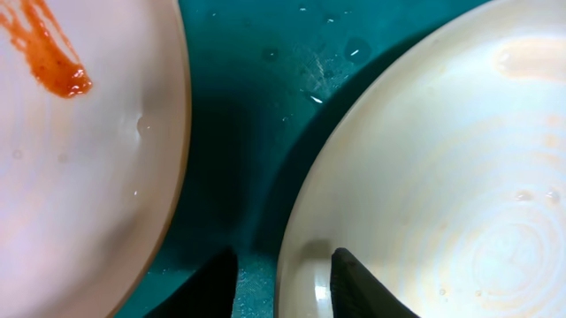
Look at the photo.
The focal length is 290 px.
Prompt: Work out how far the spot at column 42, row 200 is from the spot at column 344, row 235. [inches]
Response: 3.9

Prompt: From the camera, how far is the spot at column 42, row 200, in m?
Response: 0.089

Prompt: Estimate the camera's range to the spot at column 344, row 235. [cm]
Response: 10.2

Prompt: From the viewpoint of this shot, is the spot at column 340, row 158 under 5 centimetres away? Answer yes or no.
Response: no

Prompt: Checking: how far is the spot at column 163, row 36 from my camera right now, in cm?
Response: 8.5

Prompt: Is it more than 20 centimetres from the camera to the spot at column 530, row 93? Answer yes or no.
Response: no

